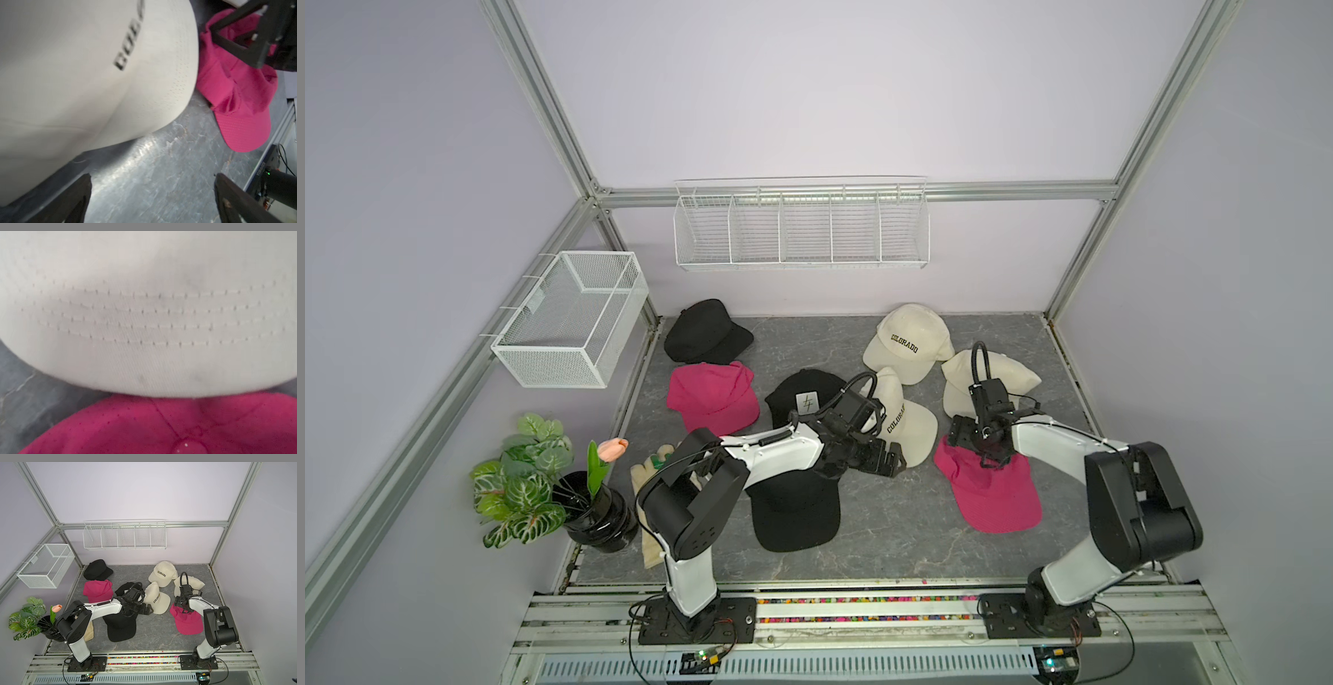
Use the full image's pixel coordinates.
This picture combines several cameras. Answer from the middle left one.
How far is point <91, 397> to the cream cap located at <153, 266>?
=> About 0.062 m.
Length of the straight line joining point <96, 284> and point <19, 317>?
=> My estimate is 0.038 m.
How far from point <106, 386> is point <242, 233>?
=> Roughly 0.078 m in a straight line.
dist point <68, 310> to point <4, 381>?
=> Around 0.051 m, point to point.
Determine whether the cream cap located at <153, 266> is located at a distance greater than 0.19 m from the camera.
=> no
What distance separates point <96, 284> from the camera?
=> It's 0.089 m away.
